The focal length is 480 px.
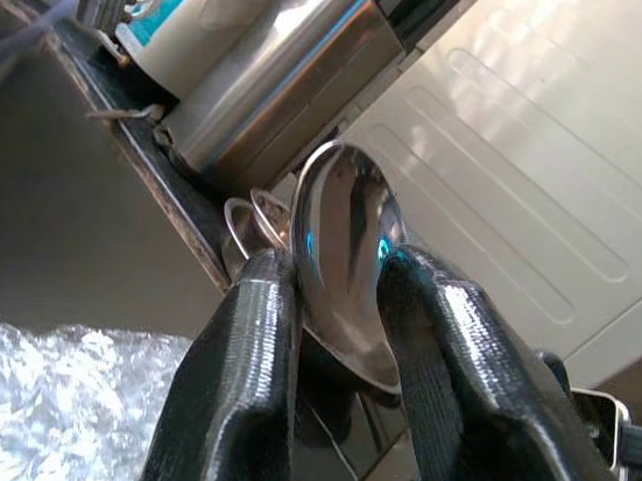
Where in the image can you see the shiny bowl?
(339,240)

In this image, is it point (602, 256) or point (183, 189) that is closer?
point (183, 189)

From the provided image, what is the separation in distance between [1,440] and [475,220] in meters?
0.693

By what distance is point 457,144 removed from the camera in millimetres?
739

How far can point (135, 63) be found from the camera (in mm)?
501

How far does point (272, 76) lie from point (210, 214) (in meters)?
0.140

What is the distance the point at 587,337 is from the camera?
0.643 meters

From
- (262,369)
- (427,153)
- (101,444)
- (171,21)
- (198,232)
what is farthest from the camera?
(427,153)

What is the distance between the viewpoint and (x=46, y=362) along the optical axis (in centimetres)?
11.9

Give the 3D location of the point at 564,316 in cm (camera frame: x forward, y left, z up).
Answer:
(65.8, -34.1, -10.6)

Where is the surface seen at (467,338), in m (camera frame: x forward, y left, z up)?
(0.064, -0.020, -0.013)

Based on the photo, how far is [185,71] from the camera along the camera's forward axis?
1.567 feet

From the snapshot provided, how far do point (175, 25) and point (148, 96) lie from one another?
0.267 ft

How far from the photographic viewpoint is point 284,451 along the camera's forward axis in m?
0.063

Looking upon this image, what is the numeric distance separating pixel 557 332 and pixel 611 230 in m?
0.165

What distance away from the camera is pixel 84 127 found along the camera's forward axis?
403 mm

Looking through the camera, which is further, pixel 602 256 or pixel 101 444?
pixel 602 256

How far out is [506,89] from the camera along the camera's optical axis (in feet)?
2.414
